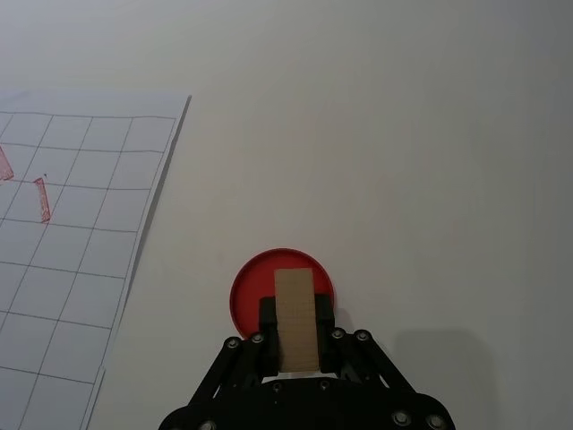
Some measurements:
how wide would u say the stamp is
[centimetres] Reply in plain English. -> Something like 1.7 cm.
